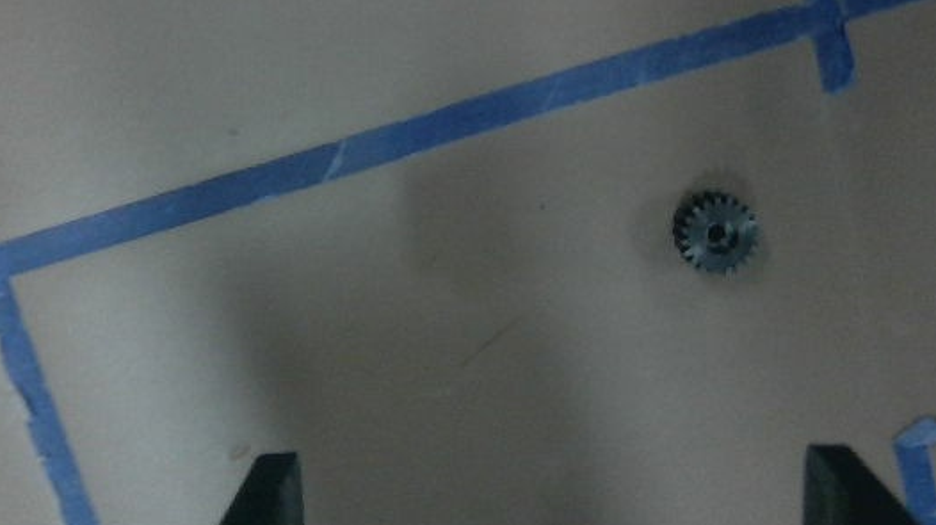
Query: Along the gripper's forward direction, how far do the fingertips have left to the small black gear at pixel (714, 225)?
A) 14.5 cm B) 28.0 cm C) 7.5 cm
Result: C
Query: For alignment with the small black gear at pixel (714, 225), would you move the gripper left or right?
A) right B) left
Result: A
